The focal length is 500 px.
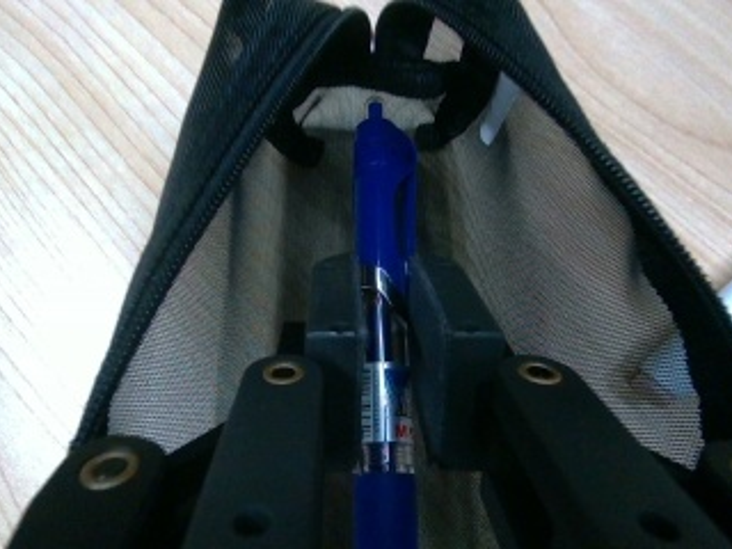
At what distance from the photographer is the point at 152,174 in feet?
0.511

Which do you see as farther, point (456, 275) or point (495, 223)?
point (495, 223)

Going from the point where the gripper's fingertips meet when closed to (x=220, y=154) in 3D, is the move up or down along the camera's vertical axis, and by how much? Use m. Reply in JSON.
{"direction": "up", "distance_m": 0.026}

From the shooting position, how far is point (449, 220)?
0.155 meters

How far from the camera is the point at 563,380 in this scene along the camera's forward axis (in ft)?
0.233

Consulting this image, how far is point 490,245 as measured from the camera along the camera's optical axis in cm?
15.3

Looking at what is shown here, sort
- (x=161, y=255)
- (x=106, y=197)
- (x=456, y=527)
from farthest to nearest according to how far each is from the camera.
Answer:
(x=106, y=197) → (x=456, y=527) → (x=161, y=255)

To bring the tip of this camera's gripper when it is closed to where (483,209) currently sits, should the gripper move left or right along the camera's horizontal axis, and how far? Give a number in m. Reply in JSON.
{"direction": "right", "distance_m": 0.035}

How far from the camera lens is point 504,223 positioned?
15.5 cm

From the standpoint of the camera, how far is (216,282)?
146mm

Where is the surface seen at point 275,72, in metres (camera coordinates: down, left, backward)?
(-0.036, 0.016, -0.086)

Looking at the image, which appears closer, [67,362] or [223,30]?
[223,30]

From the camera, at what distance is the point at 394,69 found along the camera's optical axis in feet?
0.368

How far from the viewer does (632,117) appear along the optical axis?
16.7cm

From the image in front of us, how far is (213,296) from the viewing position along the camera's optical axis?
145 mm

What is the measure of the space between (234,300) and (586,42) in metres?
0.147

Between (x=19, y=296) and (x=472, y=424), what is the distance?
0.140m

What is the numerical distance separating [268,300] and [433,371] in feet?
0.252

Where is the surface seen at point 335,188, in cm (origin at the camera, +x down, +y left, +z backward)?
(-2.7, 1.0, -15.6)

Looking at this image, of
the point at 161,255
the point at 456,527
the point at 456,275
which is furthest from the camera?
the point at 456,527

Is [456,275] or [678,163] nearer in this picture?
[456,275]

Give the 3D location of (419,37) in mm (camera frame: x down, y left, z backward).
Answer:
(-48, -11, -101)

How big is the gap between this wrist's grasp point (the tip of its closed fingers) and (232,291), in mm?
53

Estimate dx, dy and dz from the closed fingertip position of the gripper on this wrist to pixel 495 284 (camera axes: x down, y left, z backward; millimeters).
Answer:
(-3, -37, -37)

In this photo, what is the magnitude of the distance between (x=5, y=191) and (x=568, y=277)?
0.586ft

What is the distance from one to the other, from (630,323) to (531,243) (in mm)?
36
